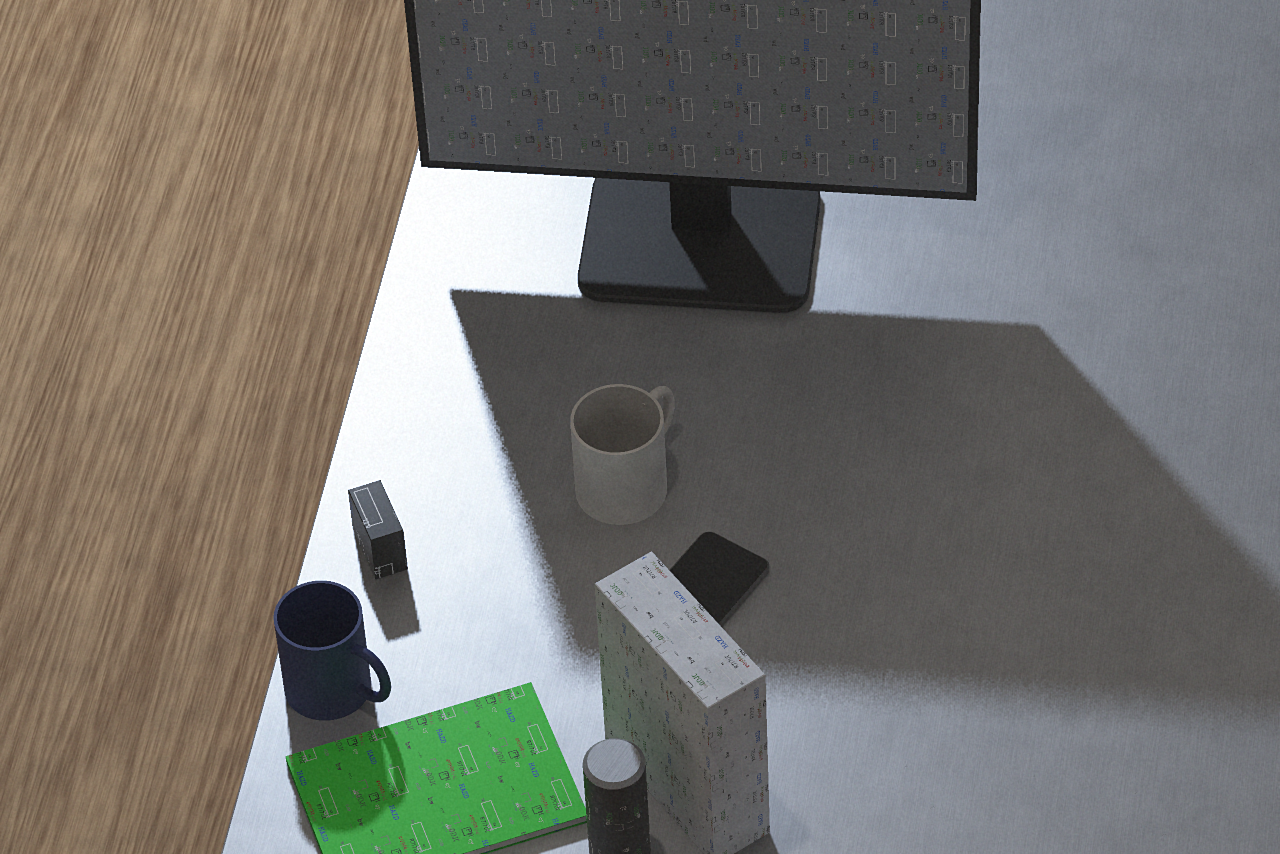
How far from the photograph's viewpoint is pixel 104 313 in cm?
561.4

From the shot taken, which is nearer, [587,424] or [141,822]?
[587,424]

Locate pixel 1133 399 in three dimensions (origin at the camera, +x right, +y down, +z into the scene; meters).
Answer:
(0.456, -0.025, 4.607)

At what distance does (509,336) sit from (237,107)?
3.995 feet

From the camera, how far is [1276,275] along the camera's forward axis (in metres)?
4.700

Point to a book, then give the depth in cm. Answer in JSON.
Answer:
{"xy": [441, 781], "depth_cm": 433.8}

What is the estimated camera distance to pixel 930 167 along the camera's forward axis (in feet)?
15.197

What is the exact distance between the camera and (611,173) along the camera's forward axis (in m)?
4.690

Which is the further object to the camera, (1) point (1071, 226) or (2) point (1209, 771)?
(1) point (1071, 226)

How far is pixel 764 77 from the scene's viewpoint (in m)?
4.567

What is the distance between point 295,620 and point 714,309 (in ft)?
1.827

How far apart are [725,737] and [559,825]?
0.223 meters

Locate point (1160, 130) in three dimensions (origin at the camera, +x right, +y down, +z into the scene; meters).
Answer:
(0.504, -0.287, 4.828)

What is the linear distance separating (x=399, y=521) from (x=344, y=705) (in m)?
0.225

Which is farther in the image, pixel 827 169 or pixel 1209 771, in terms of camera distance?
pixel 827 169

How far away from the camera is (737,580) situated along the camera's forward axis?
4.474 metres

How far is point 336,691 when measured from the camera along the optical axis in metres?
4.371

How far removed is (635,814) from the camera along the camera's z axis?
13.830 ft
